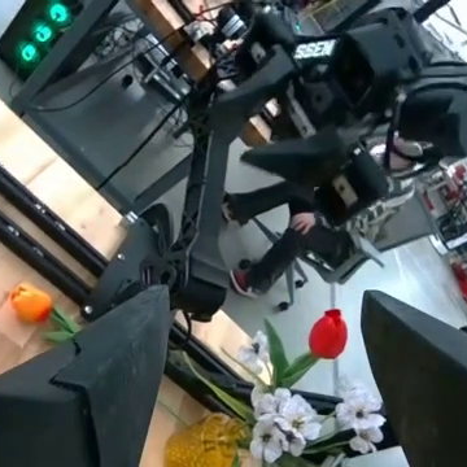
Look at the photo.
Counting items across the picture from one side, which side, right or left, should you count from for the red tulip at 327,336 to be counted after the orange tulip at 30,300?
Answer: Left
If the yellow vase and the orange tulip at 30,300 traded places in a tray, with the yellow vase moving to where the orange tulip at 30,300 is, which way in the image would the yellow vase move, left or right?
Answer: Left
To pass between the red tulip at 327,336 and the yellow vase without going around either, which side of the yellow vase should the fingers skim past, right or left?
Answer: Right
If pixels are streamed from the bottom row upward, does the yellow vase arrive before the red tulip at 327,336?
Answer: Yes
